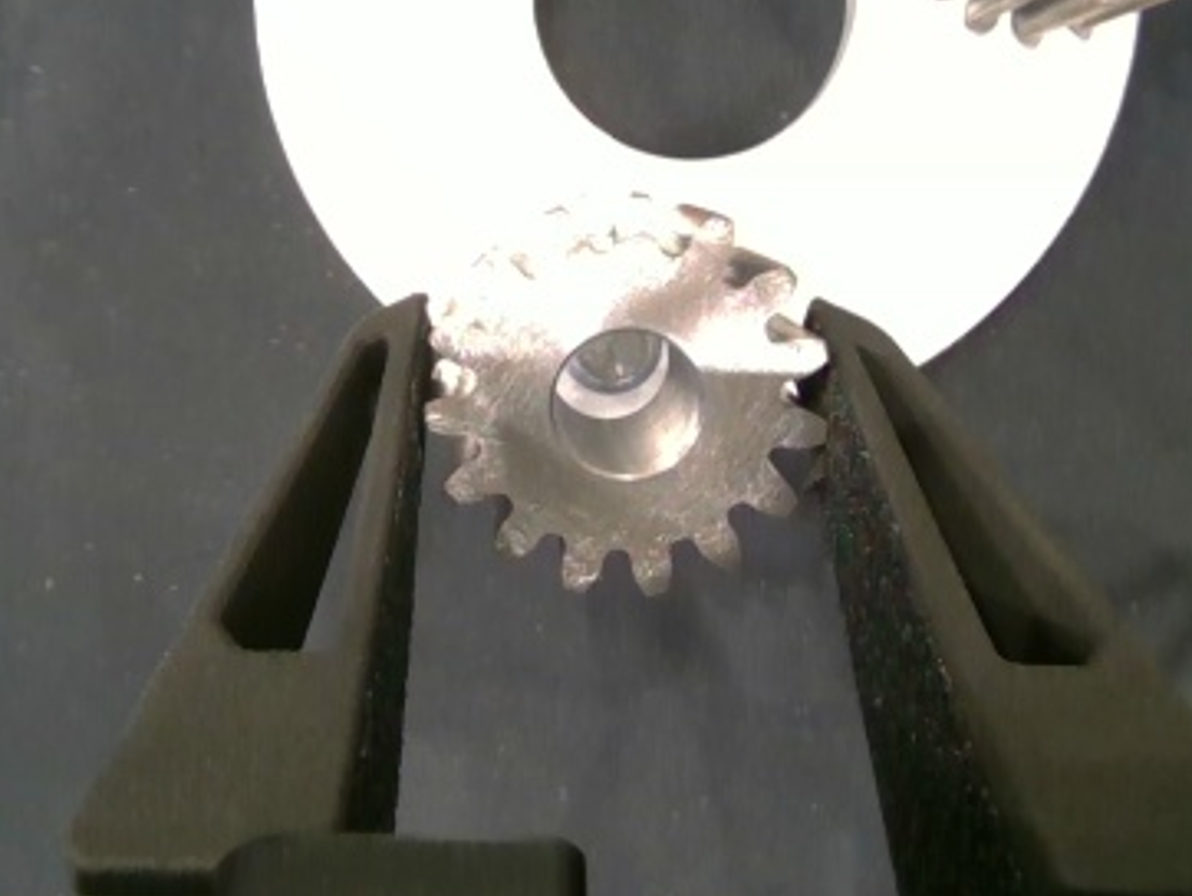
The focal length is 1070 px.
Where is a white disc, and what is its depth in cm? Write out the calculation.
Location: (907, 199)
Edge pixels: (265, 67), (1127, 67)
Size in the image = 1127 - 265 = 862 px
Real size: about 13.7 cm
Distance from the camera = focal length * real size / size in the image = 1070 * 13.7 / 862 = 17.0 cm
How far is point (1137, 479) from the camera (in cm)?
18.5
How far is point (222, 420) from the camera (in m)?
0.186
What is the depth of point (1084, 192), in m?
0.178
